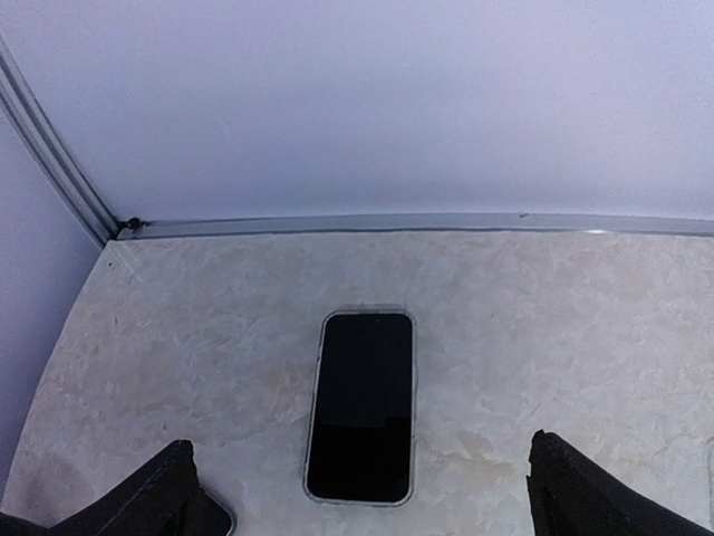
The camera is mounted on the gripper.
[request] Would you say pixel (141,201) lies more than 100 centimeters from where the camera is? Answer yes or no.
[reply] No
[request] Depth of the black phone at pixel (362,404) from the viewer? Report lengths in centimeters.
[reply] 26.9 centimeters
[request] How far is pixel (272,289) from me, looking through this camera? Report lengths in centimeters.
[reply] 35.9 centimeters
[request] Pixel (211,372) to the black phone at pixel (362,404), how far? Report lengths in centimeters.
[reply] 13.5 centimeters
